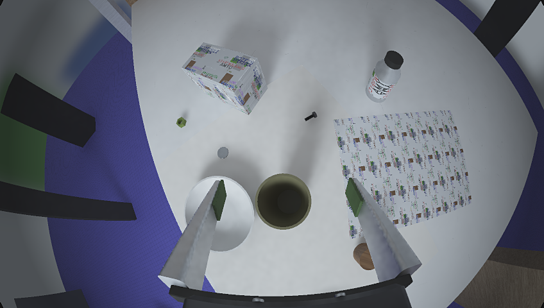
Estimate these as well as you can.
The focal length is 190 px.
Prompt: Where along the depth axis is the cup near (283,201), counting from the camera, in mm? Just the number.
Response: 309

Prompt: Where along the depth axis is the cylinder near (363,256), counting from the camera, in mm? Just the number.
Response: 231

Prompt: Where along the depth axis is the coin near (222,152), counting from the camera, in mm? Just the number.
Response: 351

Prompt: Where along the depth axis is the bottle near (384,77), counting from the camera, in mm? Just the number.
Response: 257

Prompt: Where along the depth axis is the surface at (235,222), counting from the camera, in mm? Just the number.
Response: 313

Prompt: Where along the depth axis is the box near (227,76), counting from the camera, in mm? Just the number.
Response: 282

